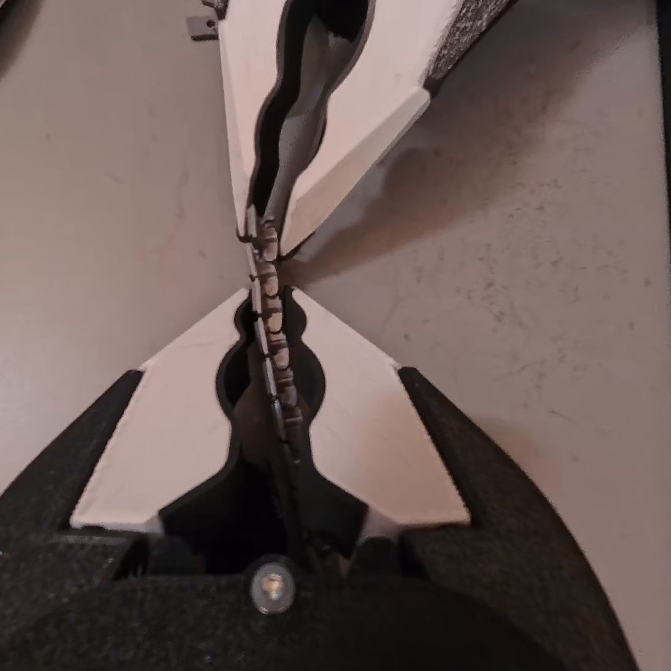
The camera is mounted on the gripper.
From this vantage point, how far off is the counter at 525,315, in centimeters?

18.6 cm.

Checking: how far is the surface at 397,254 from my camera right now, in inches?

6.9 in.

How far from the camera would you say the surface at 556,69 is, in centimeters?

22.8 cm.

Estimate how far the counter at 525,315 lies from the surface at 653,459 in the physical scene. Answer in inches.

2.9 in.

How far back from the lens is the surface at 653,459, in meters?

0.184 m.

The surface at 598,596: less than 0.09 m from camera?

Yes.

